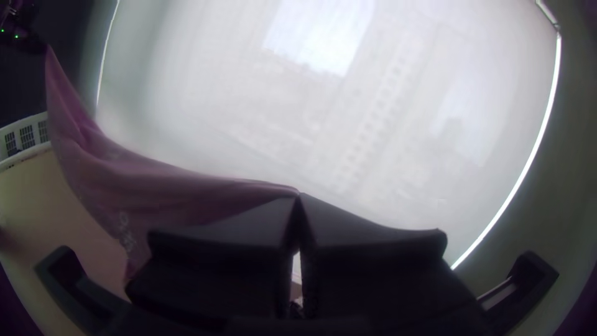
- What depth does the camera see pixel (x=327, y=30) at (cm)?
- 47.7 centimeters
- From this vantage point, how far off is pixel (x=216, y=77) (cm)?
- 58.1 centimeters
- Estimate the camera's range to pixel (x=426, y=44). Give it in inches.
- 16.6 inches
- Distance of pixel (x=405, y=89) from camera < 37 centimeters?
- No
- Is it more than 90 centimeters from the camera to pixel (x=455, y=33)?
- No
